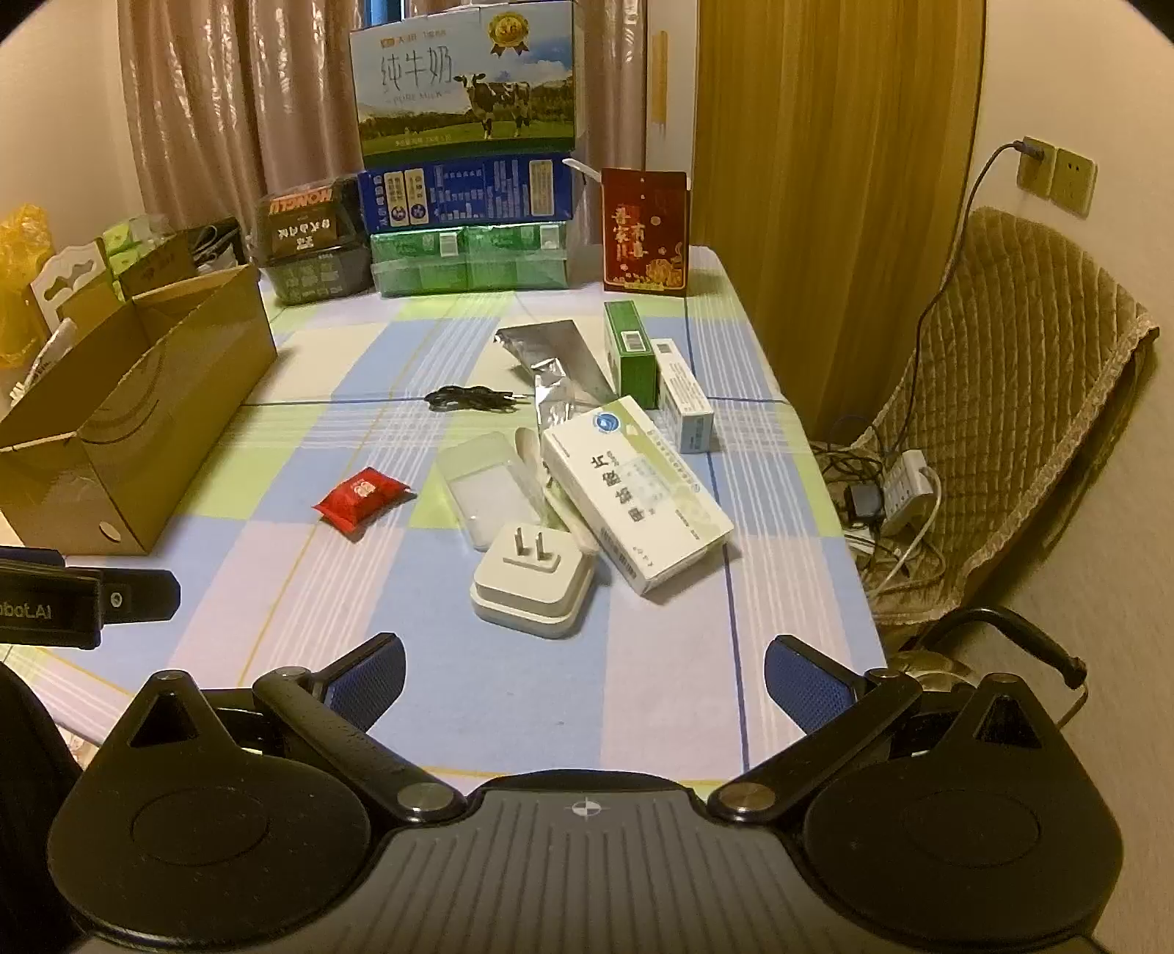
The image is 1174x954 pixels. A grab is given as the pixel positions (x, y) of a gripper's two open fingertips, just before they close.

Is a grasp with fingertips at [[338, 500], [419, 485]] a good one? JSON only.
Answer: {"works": false, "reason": "finger_hits_object"}

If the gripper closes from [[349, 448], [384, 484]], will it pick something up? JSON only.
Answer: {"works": false, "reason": "finger_hits_object"}

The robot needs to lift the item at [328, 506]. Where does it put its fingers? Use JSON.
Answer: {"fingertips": [[317, 539], [404, 473]]}

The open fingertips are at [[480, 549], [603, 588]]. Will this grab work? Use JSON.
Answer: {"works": true}

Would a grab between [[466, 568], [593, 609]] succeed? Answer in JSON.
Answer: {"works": true}

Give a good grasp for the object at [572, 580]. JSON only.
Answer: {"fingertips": [[481, 542], [608, 589]]}

